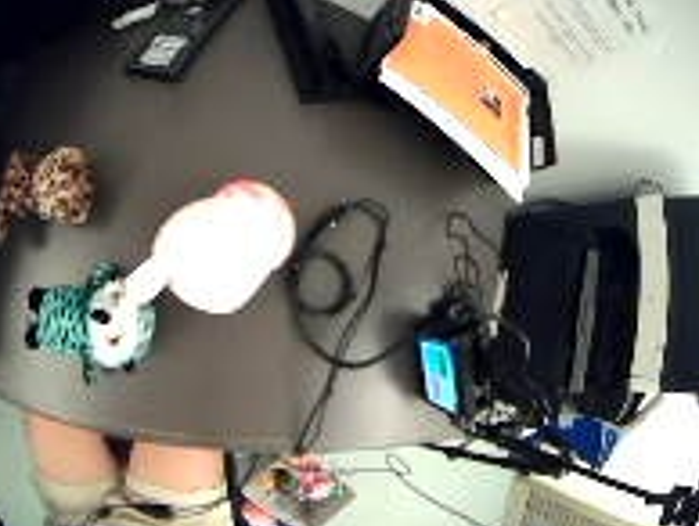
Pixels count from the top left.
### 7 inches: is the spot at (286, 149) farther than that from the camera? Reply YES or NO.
YES

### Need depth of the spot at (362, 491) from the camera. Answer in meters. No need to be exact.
1.09

